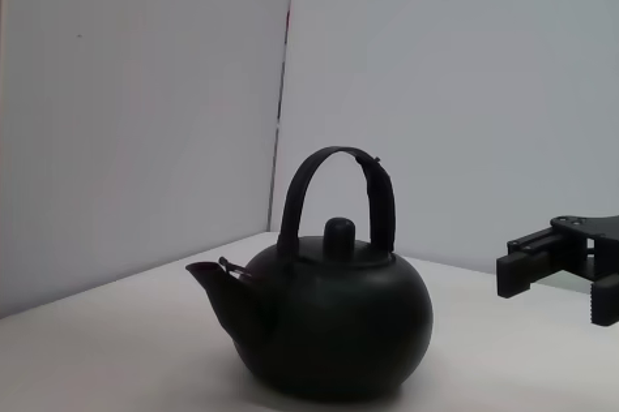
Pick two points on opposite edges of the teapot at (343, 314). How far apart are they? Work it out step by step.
Real size ≈ 13.2 cm
Opposite edges: (283, 214), (390, 392)
Size in the image = sqrt((390 - 283)^2 + (392 - 214)^2) = 208 px
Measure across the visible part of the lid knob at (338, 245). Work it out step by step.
Real size ≈ 2.9 cm
Opposite edges: (338, 218), (338, 261)
Size in the image = 261 - 218 = 43 px
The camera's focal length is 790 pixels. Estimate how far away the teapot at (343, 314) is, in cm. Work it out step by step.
Distance = focal length * real size / size in the image = 790 * 13.2 / 208 = 50.1 cm
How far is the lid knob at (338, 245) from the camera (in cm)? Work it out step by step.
Distance = focal length * real size / size in the image = 790 * 2.9 / 43 = 53.3 cm
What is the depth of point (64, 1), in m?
0.59
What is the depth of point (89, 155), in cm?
64.3
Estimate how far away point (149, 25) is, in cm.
68.3
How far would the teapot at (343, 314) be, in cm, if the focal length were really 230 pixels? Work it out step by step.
Distance = focal length * real size / size in the image = 230 * 13.2 / 208 = 14.6 cm
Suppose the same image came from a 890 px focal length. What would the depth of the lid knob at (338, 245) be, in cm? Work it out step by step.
Distance = focal length * real size / size in the image = 890 * 2.9 / 43 = 60.0 cm
